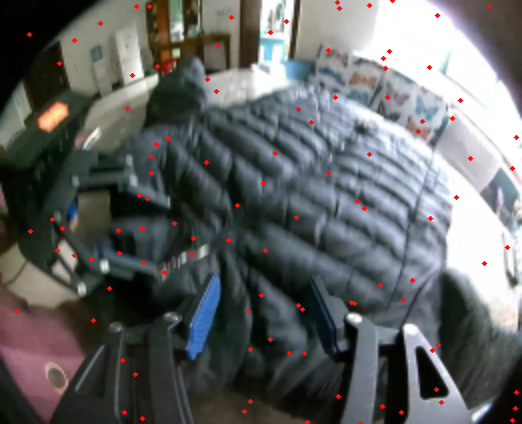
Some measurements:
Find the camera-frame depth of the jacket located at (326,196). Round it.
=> About 21cm from the camera.
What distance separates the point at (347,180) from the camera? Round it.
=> Its depth is about 22cm.
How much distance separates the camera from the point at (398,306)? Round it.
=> 13cm or so.
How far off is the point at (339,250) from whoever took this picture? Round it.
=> Roughly 17cm from the viewpoint.
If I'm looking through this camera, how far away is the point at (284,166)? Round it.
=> 22cm, roughly.
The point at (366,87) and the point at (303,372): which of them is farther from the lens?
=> Looks like the point at (366,87).
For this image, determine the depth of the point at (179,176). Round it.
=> Maybe 19cm.
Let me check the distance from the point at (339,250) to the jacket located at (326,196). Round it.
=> 7cm or so.
